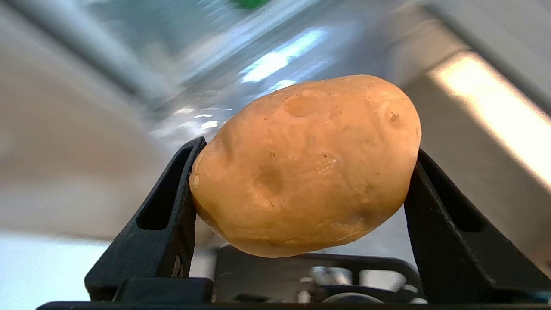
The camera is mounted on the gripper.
I want to know how far the open fridge drawer at x=258, y=60 is from the camera.
(a) 40 cm
(b) 28 cm
(c) 20 cm
(d) 57 cm
d

Between the spot at x=289, y=41 and the open fridge drawer at x=258, y=60, how far is it?
(a) 5 cm
(b) 7 cm
b

Does the gap between the lens and the spot at x=295, y=25 exceed 110 cm?
(a) No
(b) Yes
a

What depth does the camera see the spot at x=289, y=41 at?
(a) 28 cm
(b) 14 cm
(c) 111 cm
(d) 56 cm
d

